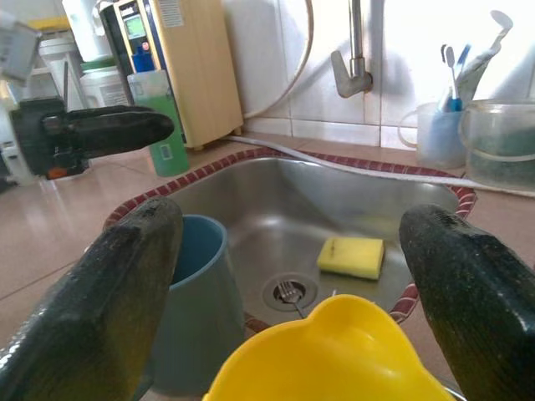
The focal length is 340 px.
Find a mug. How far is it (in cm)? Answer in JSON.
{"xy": [439, 146], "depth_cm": 44.9}
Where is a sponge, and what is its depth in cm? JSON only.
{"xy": [346, 255], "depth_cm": 53.6}
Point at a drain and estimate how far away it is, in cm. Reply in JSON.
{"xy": [307, 288], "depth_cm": 52.7}
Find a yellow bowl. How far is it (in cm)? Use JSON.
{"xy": [348, 352], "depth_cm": 15.3}
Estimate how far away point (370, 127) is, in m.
0.577
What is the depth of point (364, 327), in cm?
15.9
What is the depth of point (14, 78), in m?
0.229
